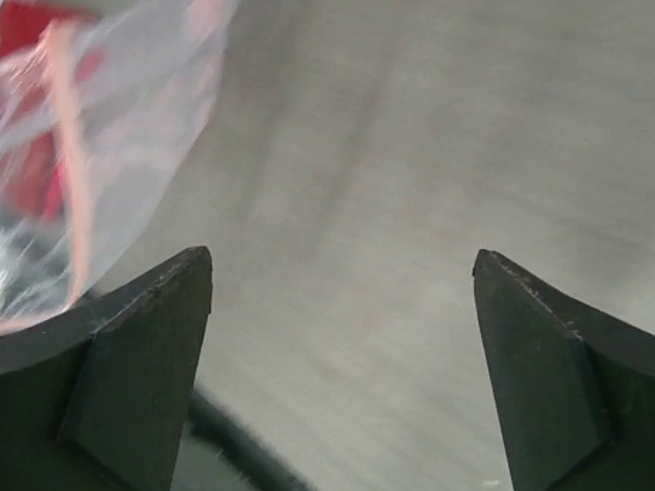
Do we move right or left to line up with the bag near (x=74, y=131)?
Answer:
left
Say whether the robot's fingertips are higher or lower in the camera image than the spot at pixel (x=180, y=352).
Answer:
Higher
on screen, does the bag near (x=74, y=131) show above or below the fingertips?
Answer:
Above
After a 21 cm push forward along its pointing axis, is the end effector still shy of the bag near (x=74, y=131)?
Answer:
No
